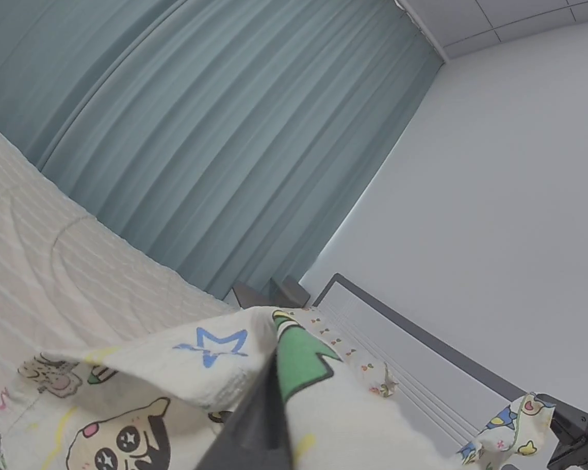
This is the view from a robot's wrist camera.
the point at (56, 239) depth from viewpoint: 69.2 cm
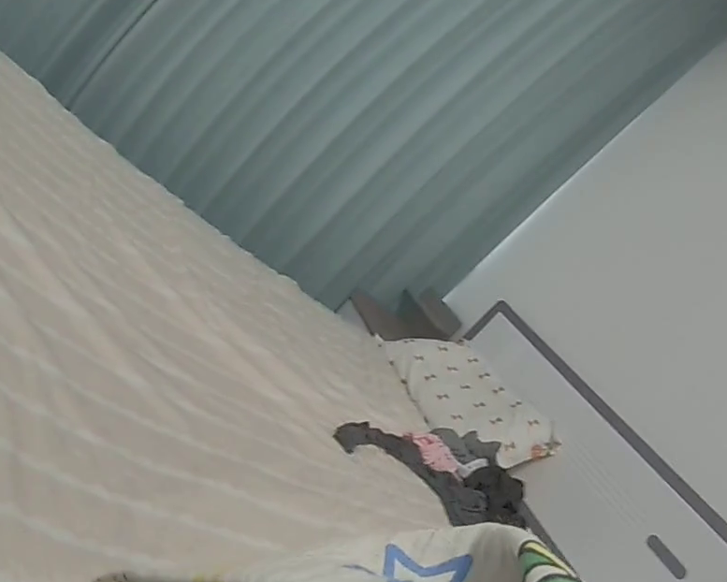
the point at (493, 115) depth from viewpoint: 195.8 cm
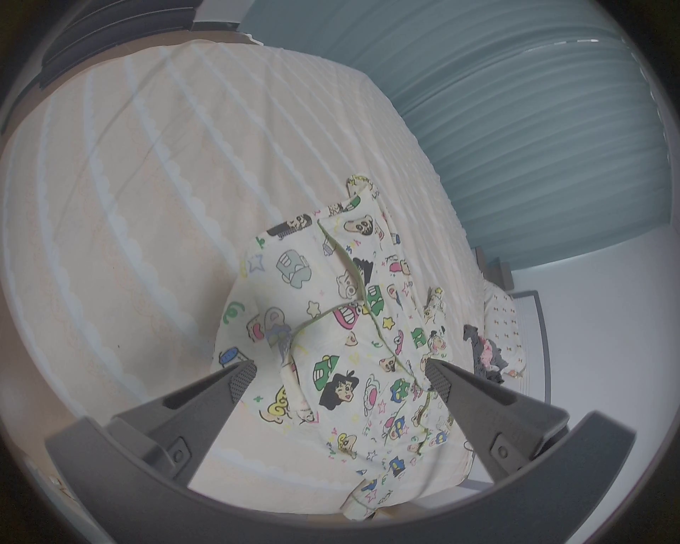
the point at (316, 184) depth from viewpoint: 27.7 cm
